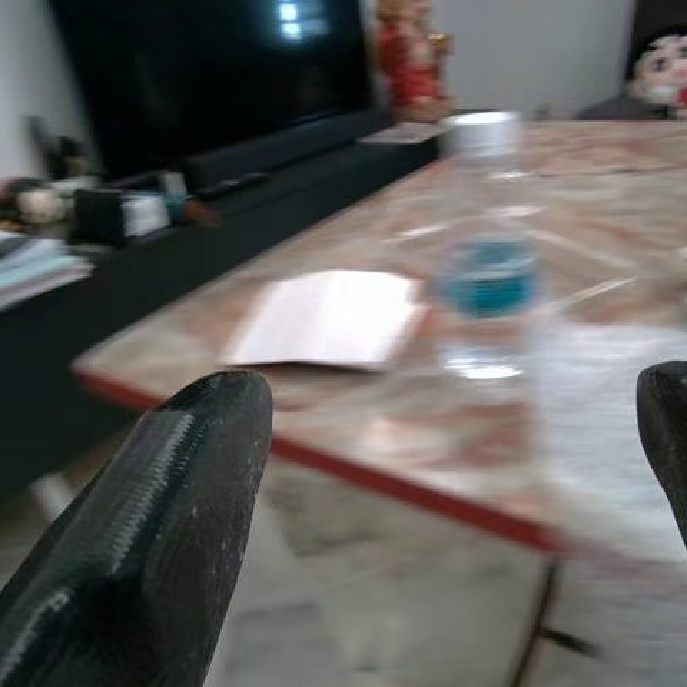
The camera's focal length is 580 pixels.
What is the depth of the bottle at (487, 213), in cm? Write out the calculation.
True size ≈ 13.6 cm
Opposite edges: (487, 113), (487, 379)
Size in pixels = 379 − 113 = 266 px
Distance = focal length × true size / size in pixels = 580 × 13.6 / 266 = 29.7 cm
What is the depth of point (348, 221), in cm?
59.9
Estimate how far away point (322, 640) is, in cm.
92.6
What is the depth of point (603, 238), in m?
0.479
